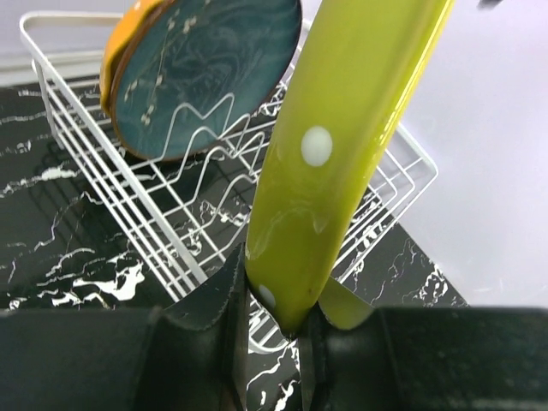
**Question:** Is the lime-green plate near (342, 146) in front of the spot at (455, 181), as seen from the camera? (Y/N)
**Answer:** Y

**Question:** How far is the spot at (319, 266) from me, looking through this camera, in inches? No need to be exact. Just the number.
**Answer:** 3

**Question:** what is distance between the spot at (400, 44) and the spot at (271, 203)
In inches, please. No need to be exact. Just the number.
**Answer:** 2

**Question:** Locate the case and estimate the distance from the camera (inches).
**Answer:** no case visible

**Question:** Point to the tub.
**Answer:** not in frame

